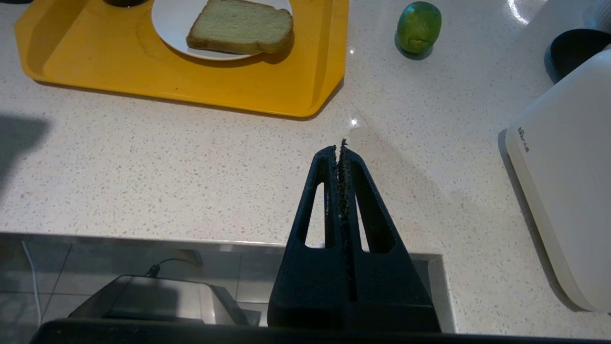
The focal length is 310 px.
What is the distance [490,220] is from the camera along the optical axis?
367 millimetres

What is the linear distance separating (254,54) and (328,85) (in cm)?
11.2

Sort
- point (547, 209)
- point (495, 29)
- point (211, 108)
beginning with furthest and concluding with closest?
point (495, 29) → point (211, 108) → point (547, 209)

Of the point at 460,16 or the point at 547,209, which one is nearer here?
the point at 547,209

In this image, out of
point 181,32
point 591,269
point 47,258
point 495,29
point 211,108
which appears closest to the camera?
point 591,269

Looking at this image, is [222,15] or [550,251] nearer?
[550,251]

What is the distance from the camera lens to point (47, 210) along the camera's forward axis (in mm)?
319

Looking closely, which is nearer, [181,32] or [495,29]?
[181,32]

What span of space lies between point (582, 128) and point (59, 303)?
1.38m

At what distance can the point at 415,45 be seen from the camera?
45.1 centimetres

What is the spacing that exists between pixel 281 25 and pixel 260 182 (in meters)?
0.23

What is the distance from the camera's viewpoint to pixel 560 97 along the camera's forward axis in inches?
12.52

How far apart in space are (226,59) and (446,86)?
32.1 cm

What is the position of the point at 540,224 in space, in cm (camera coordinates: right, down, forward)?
(26.3, 5.8, 34.3)

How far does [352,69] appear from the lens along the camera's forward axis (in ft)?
1.49

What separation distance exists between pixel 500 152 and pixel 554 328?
0.21m

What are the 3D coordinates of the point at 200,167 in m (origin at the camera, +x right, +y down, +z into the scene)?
(-0.124, -0.007, 0.358)

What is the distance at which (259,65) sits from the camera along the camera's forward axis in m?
0.44

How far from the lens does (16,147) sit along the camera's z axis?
0.35 metres

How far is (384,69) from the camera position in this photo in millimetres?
462

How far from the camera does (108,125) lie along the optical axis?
1.217 feet

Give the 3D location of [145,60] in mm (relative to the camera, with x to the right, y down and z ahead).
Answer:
(-222, -155, 419)

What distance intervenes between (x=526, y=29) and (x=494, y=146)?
28.5 centimetres
